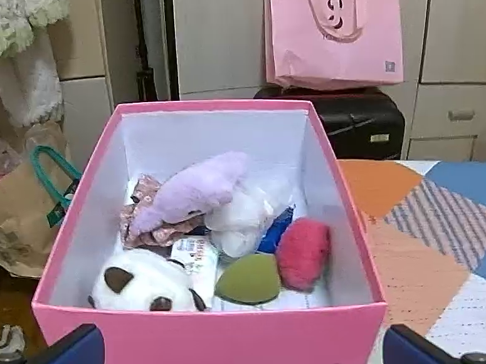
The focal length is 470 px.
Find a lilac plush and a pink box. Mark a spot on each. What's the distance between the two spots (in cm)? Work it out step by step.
Lilac plush: at (200, 188), depth: about 37.3 cm
Pink box: at (175, 361), depth: about 27.4 cm
Difference across the image: about 11.1 cm
Depth difference = 37.3 - 27.4 = 9.9 cm
Distance = sqrt(difference across the image^2 + depth difference^2) = sqrt(11.1^2 + 9.9^2) = 14.9 cm
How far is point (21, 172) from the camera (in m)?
1.002
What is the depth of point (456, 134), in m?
1.381
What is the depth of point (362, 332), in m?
0.263
